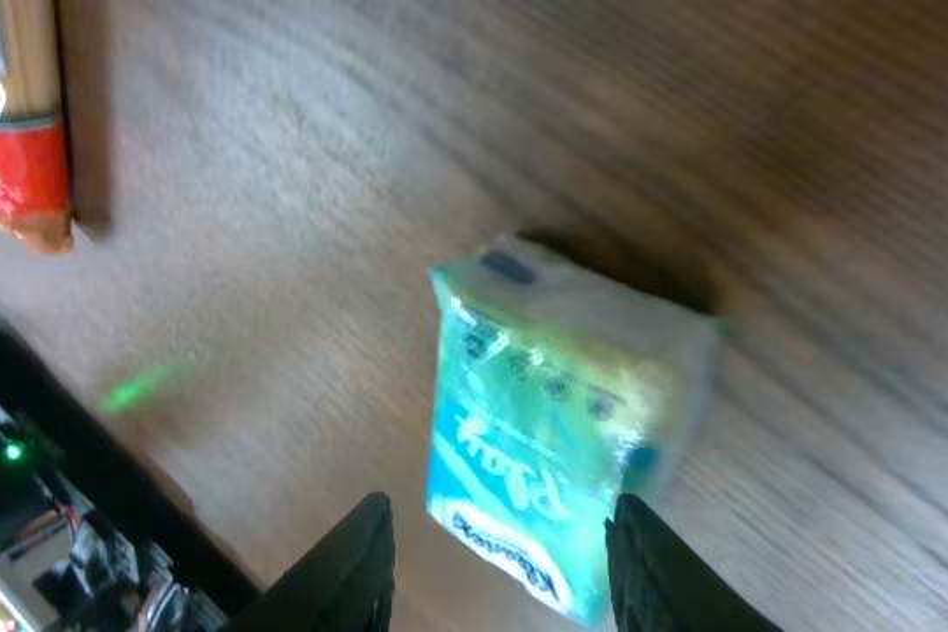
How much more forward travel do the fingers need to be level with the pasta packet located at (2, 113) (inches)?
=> 4.7 inches or so.
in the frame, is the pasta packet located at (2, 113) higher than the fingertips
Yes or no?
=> Yes.
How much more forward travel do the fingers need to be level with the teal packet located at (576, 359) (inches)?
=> 0.3 inches or so.
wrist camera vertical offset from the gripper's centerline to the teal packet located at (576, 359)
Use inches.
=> Should be 1.1 inches up.
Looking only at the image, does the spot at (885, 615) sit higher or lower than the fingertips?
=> In the image, the spot at (885, 615) appears lower than the fingertips.
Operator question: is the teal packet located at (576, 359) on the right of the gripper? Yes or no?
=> yes
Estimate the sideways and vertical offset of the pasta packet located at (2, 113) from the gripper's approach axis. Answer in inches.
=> It's 6.3 inches left and 2.1 inches up in the gripper's frame.
